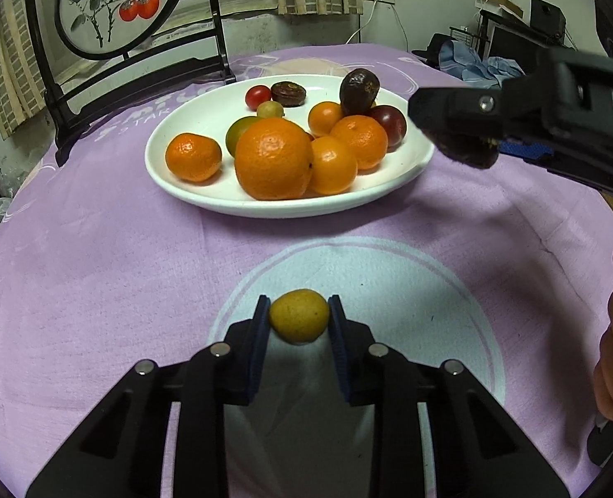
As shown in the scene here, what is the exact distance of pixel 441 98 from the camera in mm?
71

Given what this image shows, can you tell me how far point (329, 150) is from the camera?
14.0cm

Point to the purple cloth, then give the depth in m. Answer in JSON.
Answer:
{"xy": [112, 264], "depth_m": 0.142}

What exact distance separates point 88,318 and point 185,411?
0.131 meters

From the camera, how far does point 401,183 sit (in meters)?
0.134

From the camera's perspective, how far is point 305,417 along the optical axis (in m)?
0.096

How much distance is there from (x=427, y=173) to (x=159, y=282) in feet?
0.704

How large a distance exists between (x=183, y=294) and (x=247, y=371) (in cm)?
8.0

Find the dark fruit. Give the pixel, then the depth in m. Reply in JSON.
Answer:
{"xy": [469, 154], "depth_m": 0.080}

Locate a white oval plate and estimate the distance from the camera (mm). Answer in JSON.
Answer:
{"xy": [199, 186], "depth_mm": 167}

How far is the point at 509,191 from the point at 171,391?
0.885ft

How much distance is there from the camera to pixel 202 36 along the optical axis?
0.281 m

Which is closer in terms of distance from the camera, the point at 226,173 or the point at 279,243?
the point at 279,243

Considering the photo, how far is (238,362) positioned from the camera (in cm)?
7.6

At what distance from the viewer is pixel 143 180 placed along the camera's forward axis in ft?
0.644

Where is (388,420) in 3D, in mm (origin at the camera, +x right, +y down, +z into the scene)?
(21, 43, 50)

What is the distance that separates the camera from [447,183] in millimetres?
180

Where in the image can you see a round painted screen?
[110, 12]

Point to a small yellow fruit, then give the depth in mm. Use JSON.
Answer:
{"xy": [298, 321], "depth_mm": 104}

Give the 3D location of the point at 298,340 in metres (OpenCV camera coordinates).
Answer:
(-0.004, 0.041, 0.109)

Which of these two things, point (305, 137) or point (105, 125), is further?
point (105, 125)

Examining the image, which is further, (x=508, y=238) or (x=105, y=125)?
(x=105, y=125)
